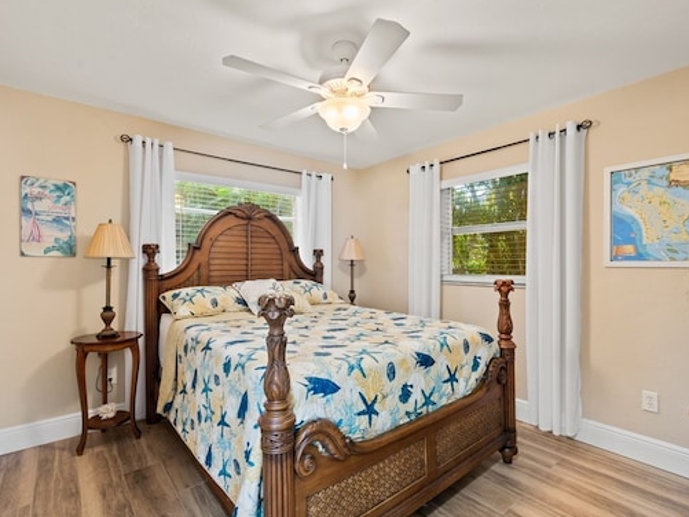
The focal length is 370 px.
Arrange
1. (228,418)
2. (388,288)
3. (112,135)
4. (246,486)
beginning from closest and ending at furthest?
(246,486), (228,418), (112,135), (388,288)

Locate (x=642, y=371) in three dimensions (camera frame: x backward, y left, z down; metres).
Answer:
(-2.41, -1.97, 0.75)

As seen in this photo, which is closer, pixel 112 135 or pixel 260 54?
pixel 260 54

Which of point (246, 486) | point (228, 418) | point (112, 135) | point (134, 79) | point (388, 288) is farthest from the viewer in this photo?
point (388, 288)

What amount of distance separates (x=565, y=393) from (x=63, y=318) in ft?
12.2

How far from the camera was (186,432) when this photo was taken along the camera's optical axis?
223cm

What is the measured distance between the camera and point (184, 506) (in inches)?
76.5

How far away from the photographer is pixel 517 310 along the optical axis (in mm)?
3086

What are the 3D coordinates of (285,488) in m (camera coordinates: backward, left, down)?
(-1.31, 0.21, 0.82)

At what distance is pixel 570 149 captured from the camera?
269 centimetres

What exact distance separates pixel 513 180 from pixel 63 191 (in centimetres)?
355

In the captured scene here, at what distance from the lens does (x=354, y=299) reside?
14.0ft

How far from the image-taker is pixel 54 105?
273 cm

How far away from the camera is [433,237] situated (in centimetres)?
366

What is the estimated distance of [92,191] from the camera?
9.45 ft

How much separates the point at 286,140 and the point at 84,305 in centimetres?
223

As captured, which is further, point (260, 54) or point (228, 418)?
point (260, 54)

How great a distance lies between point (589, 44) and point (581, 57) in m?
0.13

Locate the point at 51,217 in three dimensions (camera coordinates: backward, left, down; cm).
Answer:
(-270, 211, -29)

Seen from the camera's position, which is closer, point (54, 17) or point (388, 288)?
point (54, 17)

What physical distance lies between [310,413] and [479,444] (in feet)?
4.14

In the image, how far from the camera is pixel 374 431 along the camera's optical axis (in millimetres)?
1643

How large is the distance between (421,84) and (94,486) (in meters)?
3.15
